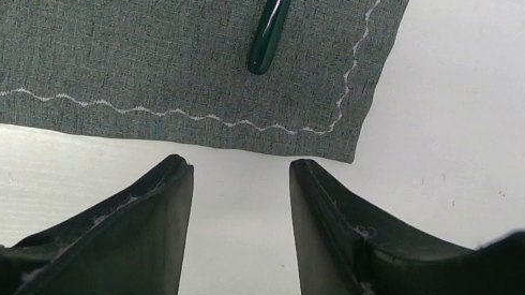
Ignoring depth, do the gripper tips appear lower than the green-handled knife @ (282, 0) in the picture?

yes

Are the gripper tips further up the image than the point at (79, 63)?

no

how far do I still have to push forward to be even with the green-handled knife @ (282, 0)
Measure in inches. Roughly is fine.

5 inches

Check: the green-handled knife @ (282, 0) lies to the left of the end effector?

no

